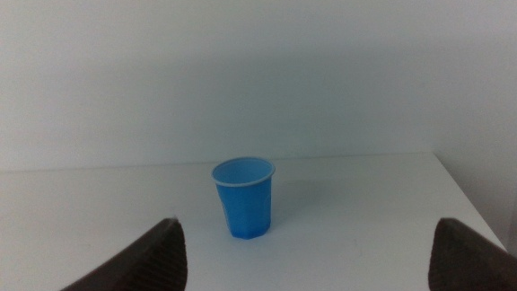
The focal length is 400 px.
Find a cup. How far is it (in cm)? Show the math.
Pixel: (242, 173)
Opposite edges: (239, 158), (262, 235)
Span in the image = sqrt((262 - 239)**2 + (235 - 158)**2) = 80 px
True span ~ 9.2 cm
Distance from the camera = focal length * true span / span in the image = 400 * 9.2 / 80 = 46.0 cm
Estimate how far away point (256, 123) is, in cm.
64.7
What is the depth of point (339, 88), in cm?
62.3
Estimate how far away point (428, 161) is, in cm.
63.3
